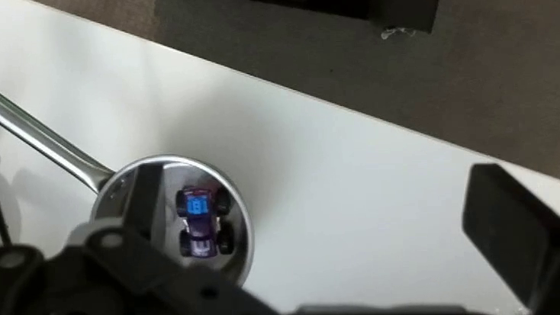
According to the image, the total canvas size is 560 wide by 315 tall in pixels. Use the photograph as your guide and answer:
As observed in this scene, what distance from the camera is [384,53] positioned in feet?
4.297

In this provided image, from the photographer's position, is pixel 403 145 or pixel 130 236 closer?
pixel 130 236

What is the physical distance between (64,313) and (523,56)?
1345mm

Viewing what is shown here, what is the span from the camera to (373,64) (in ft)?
4.311

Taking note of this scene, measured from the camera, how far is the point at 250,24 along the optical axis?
51.75 inches

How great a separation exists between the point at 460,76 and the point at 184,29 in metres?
0.645

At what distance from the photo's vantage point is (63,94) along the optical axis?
0.570m

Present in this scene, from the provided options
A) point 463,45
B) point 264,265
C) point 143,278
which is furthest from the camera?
point 463,45

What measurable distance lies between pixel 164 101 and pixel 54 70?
124mm

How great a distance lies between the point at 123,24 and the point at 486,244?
1.299 m

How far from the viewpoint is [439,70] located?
51.54 inches

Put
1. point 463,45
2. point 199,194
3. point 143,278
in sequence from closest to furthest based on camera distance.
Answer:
1. point 143,278
2. point 199,194
3. point 463,45

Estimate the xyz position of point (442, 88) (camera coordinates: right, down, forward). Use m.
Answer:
(0.362, -0.159, 1.313)

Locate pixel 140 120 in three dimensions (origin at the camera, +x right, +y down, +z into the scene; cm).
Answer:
(-14.6, -3.8, 57.1)

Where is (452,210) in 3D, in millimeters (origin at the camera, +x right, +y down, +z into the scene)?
(164, 51, 570)

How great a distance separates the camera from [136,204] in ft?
0.430

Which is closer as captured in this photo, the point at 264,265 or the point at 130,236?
the point at 130,236

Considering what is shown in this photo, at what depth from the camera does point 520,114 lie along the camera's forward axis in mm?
1313

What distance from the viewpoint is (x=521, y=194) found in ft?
0.476

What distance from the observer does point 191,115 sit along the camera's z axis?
0.569 meters

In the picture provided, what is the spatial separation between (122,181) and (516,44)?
106.2 cm

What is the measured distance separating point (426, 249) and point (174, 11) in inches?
37.47

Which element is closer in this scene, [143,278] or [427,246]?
[143,278]
